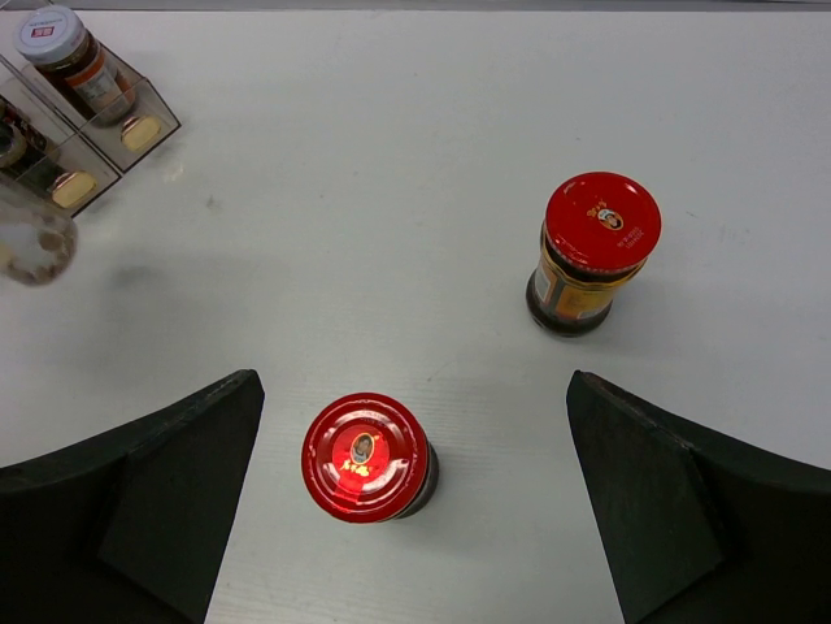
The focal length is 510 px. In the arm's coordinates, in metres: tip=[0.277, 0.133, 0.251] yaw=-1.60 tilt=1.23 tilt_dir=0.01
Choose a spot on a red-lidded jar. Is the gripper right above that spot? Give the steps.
Red-lidded jar: pixel (365, 458)
Where the gripper would land: (449, 461)
Gap right in the picture: about -0.037 m
Gap up in the picture: about -0.011 m
Picture right, in the arm's axes = (cos(yaw), sin(yaw)) = (cos(-1.60), sin(-1.60)) = (-0.029, -1.000)
Picture up, in the arm's axes = (-sin(yaw), cos(yaw)) = (1.000, -0.029)
Move = gap right * picture right + gap up * picture up = -0.037 * (-0.029, -1.000) + (-0.011) * (1.000, -0.029) = (-0.010, 0.037) m
New position = tip + move = (0.277, 0.133) + (-0.010, 0.037) = (0.267, 0.170) m
Distance to move = sqrt((-0.010)^2 + 0.037^2) = 0.038 m
Lined up (within 0.02 m)? 0.038 >= 0.02, so no
